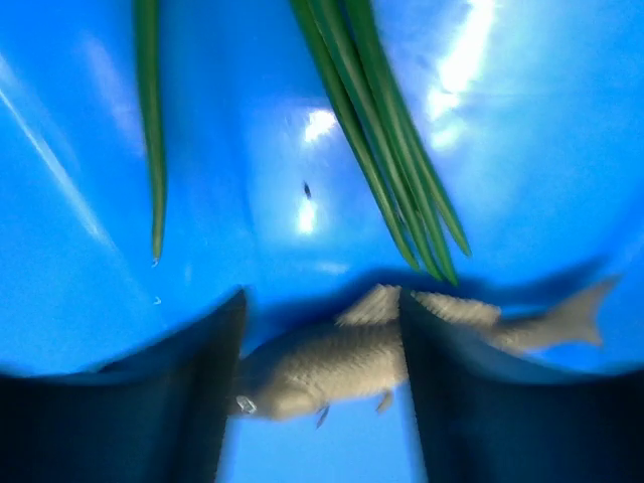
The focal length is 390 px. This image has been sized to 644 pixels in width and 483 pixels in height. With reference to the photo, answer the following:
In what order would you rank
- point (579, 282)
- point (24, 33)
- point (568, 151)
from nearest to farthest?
point (24, 33) < point (568, 151) < point (579, 282)

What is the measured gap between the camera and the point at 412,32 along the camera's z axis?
103 millimetres

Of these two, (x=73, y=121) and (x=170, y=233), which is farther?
(x=170, y=233)

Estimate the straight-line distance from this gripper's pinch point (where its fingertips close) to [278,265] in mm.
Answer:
32

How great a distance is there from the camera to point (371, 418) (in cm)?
20.2

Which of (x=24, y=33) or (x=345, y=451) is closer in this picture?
(x=24, y=33)

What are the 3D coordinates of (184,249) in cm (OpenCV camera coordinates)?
(-6.0, 0.5, 16.6)

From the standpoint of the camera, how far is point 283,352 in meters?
0.183

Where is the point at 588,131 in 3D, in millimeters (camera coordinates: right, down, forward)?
(85, -34, 126)

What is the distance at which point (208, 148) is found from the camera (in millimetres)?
130

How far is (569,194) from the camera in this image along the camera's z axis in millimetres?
146

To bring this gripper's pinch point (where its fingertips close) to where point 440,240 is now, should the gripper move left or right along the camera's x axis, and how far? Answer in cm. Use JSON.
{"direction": "right", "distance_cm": 4.8}

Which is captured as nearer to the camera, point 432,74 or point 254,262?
point 432,74

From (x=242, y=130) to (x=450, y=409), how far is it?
9.8cm

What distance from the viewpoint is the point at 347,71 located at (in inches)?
4.25

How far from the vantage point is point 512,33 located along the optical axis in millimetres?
104

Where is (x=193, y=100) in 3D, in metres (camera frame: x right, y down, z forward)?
(-0.040, -0.041, 0.117)

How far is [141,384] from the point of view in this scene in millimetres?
60

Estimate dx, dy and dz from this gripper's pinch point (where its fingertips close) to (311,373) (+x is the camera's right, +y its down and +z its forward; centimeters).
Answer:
(-0.5, 4.4, 2.8)

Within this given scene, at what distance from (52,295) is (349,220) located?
111mm

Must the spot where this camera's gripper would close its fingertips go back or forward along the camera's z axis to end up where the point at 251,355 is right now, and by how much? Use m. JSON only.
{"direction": "forward", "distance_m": 0.044}

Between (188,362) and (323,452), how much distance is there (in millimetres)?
150

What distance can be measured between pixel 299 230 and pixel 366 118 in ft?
0.188

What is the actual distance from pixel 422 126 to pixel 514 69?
2.9 cm

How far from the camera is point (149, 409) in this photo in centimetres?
6.3

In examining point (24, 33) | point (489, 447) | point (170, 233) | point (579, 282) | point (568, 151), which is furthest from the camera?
point (579, 282)

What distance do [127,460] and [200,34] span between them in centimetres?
9.8
